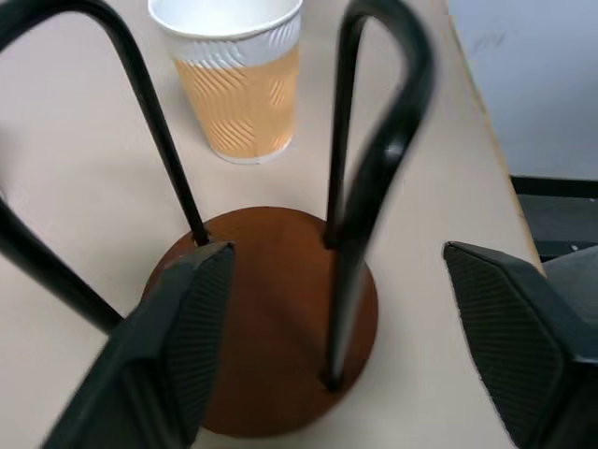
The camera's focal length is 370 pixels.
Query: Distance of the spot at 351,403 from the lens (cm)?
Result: About 15.1 cm.
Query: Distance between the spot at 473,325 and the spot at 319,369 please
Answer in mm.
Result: About 80 mm.
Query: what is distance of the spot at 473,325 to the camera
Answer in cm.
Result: About 8.6 cm.
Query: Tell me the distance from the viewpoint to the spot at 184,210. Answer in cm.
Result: About 16.0 cm.
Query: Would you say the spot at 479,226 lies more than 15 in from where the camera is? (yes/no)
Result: No.
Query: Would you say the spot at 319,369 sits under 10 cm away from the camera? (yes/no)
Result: No.
